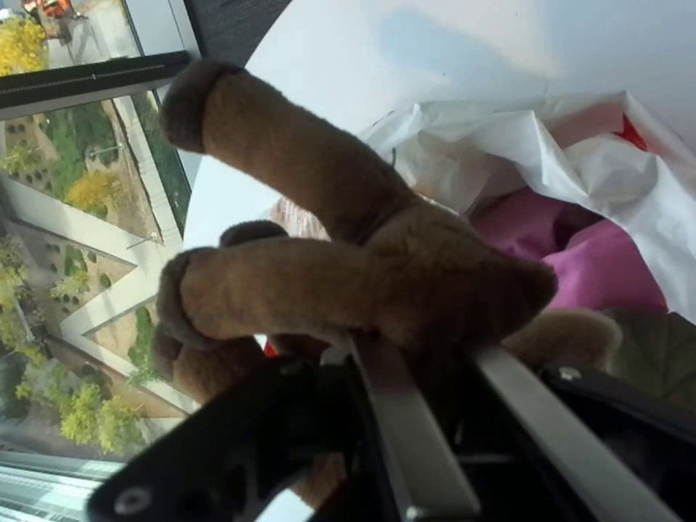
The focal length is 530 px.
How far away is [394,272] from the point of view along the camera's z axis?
12.2 centimetres

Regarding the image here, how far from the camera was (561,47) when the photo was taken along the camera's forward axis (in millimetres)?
328

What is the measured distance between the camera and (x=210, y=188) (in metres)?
0.518

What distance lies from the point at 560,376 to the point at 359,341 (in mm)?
47

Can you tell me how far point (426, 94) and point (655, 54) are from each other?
134 millimetres

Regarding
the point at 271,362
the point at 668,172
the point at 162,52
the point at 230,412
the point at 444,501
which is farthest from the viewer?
the point at 162,52

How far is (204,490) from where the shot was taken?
0.082 m

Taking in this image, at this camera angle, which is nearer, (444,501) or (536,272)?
(444,501)

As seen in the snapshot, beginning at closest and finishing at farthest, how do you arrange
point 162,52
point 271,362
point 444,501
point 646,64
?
point 444,501 → point 271,362 → point 646,64 → point 162,52

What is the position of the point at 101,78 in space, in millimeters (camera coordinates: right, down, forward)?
(-571, -424, 1194)

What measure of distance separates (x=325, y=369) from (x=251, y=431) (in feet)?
0.090

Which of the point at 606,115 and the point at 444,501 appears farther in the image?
the point at 606,115

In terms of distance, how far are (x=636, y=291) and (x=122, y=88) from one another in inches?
51.00

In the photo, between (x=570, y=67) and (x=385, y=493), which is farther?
(x=570, y=67)

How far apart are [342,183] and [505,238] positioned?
0.680ft

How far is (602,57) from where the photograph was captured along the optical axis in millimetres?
319

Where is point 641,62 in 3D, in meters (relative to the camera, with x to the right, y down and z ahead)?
(0.162, -0.110, 0.311)

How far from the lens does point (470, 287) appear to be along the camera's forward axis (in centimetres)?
12.2

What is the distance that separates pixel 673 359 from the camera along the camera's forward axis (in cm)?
25.0

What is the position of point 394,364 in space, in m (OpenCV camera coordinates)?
(0.010, 0.022, 0.114)

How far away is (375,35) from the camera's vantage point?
1.245 ft

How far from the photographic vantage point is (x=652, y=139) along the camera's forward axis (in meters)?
0.298

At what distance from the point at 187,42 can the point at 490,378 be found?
1507mm
